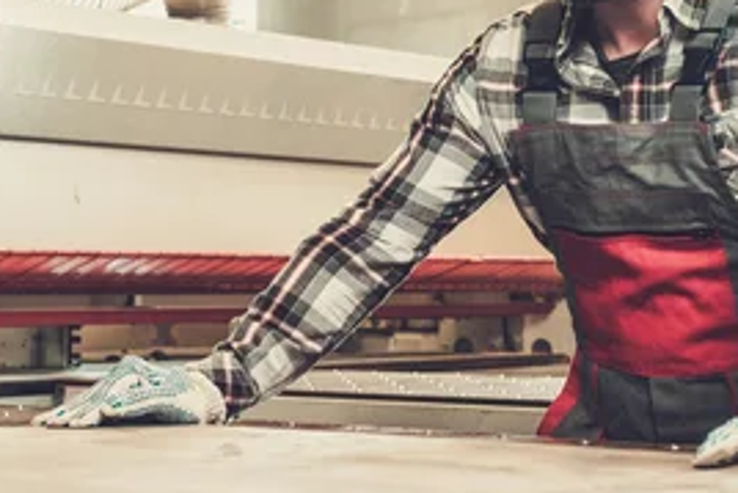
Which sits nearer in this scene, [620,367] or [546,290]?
[620,367]

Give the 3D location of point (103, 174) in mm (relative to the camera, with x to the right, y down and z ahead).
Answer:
(-540, -145, 2929)

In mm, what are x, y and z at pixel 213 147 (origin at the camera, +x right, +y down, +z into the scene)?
(-336, -214, 3123)

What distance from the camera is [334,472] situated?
1.14m

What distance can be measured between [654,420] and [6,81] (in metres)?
1.60

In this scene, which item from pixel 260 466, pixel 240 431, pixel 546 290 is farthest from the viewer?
pixel 546 290

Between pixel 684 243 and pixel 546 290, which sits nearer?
pixel 684 243

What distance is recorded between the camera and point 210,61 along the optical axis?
3101mm

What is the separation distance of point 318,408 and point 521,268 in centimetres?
116

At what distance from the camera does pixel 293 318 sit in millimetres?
1729

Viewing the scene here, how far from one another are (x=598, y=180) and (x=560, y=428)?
0.30m

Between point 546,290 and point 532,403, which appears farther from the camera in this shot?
point 546,290

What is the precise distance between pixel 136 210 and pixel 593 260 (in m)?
1.55

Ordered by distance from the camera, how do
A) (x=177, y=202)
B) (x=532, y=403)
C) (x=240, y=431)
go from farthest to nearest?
(x=177, y=202) → (x=532, y=403) → (x=240, y=431)

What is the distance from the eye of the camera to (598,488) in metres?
1.09

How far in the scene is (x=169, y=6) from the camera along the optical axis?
4012 millimetres

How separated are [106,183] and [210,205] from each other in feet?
0.92

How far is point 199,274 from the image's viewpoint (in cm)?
298

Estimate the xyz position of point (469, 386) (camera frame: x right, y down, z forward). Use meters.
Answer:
(0.17, 0.24, 2.53)

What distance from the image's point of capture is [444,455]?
1.29m

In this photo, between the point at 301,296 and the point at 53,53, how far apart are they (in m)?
1.29

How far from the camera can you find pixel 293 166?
3314 millimetres

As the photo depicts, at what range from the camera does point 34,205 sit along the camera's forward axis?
2819 mm
